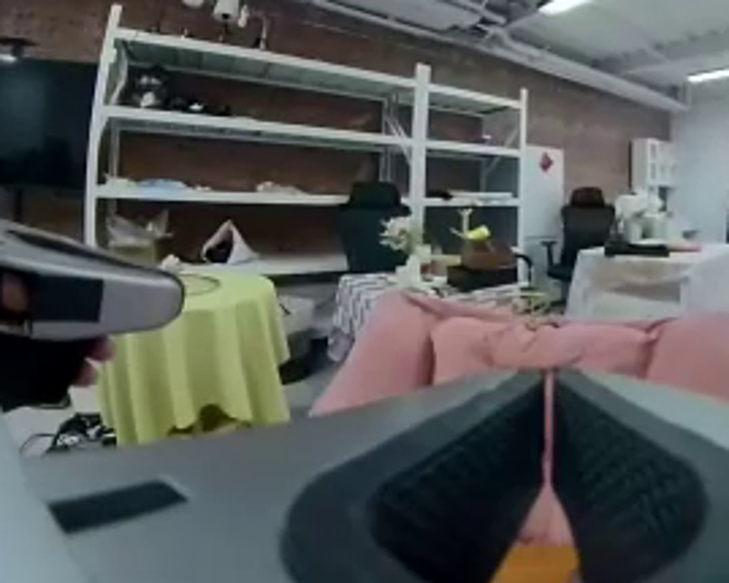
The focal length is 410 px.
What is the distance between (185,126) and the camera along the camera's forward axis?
2.653 m

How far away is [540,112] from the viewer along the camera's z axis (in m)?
3.846

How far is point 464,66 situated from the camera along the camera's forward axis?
3.444m

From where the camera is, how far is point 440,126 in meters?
3.488

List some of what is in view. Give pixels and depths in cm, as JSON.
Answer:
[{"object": "pillow", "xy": [632, 348], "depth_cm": 55.4}]

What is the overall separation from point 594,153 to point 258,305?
4435 mm

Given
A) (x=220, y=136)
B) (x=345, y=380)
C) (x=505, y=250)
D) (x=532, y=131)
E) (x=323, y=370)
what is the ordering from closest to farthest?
1. (x=345, y=380)
2. (x=505, y=250)
3. (x=323, y=370)
4. (x=220, y=136)
5. (x=532, y=131)

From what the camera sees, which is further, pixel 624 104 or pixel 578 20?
pixel 624 104

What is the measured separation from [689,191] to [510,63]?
3230 mm

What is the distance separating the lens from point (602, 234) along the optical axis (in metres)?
3.084

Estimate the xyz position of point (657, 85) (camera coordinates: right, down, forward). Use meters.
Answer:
(3.725, -2.647, 3.979)

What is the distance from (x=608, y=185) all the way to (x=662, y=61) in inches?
68.84

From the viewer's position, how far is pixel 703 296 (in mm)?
1318

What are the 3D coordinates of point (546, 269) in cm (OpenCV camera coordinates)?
(152.7, -13.6, 336.2)

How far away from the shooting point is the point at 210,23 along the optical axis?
275.6 cm

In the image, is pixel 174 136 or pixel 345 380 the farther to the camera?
pixel 174 136

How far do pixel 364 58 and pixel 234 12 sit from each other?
1218 mm

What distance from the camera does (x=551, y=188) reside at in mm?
3334
